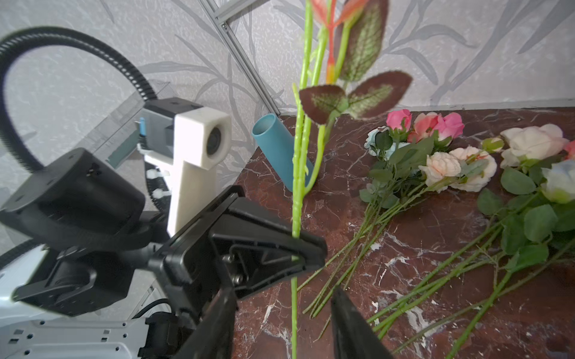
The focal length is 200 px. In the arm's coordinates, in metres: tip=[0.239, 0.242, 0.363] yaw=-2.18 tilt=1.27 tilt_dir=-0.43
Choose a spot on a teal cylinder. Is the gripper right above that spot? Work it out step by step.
Teal cylinder: pixel (274, 138)
Spot straight below the gripper: (392, 356)
Offset right in the image ≈ -0.093 m
Offset up in the image ≈ 0.357 m
Image right, in the arm's axes = (cos(yaw), sin(yaw)) = (cos(-2.18), sin(-2.18)) = (-0.572, -0.820)
Image up, in the arm's axes = (-sin(yaw), cos(yaw)) = (0.820, -0.572)
Move = offset right × image right + offset up × image up = -0.093 × (-0.572, -0.820) + 0.357 × (0.820, -0.572) = (0.346, -0.128) m
Goal = tip + move = (0.239, 0.242) + (0.346, -0.128) = (0.585, 0.114) m
Distance to move = √(0.346² + (-0.128)²) = 0.369 m
Lined up (within 0.02 m)? 0.369 ≥ 0.02, so no
